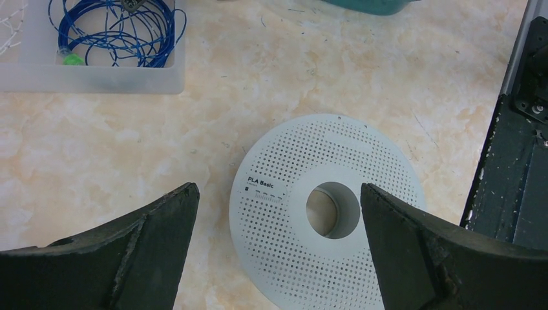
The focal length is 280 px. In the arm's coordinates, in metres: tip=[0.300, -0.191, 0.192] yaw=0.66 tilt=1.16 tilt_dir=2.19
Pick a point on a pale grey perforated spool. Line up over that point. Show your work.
Pale grey perforated spool: at (311, 270)
Spot straight below the gripper: (267, 211)
Offset right in the image ~ 0.041 m
Offset up in the image ~ -0.052 m
Image right, in the arm's axes = (cos(yaw), sin(yaw)) = (cos(0.66), sin(0.66)) = (0.790, 0.613)
Image up, in the arm's axes = (-sin(yaw), cos(yaw)) = (-0.613, 0.790)
Move = offset right * image right + offset up * image up = 0.041 * (0.790, 0.613) + (-0.052) * (-0.613, 0.790) = (0.064, -0.016) m
Goal = tip + move = (0.300, -0.191) + (0.064, -0.016) = (0.364, -0.207) m
Length of the move = sqrt(0.064**2 + (-0.016)**2) = 0.066 m
Lined up already (within 0.02 m)? 0.066 >= 0.02, so no
